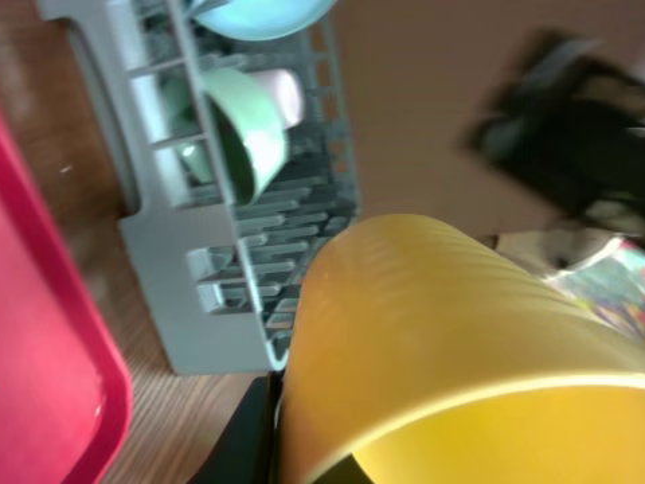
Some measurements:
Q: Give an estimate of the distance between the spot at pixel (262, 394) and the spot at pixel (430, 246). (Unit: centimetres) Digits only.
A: 4.5
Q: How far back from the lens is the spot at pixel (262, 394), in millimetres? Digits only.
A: 81
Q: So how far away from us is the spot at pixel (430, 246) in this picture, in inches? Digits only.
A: 3.7
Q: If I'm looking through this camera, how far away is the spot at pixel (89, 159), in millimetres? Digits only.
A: 322
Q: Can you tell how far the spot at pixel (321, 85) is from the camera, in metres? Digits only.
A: 0.743
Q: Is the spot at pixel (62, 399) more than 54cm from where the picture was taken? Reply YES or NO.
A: NO
